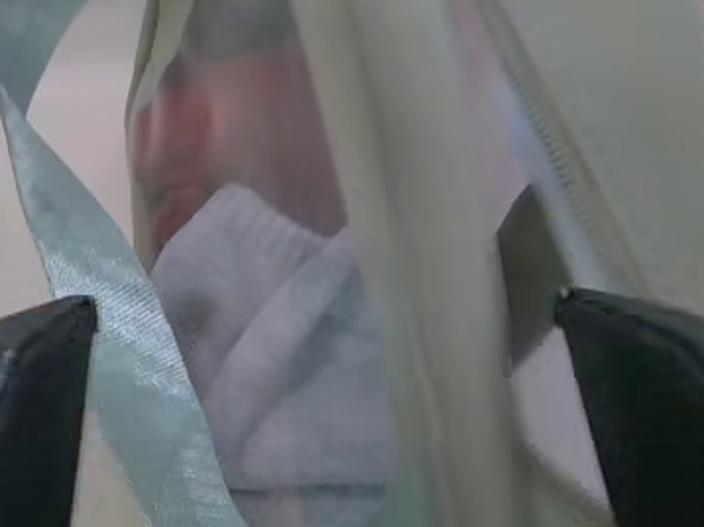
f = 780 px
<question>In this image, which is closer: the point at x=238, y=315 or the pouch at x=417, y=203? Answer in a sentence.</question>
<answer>Between the point at x=238, y=315 and the pouch at x=417, y=203, the one that comes first in depth is the pouch at x=417, y=203.</answer>
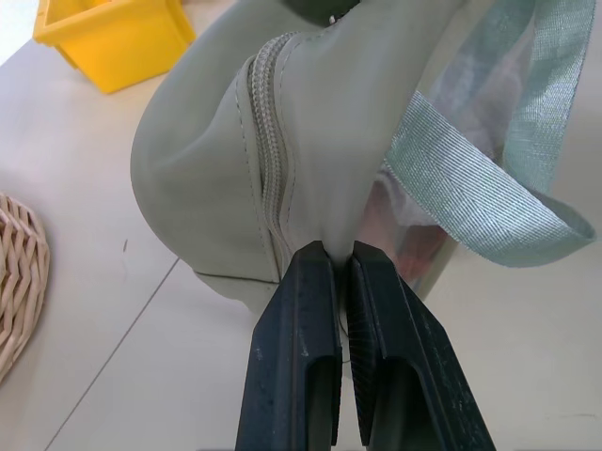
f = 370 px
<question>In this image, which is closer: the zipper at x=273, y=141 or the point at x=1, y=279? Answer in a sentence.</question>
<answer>Between the zipper at x=273, y=141 and the point at x=1, y=279, the one that comes first in depth is the zipper at x=273, y=141.</answer>
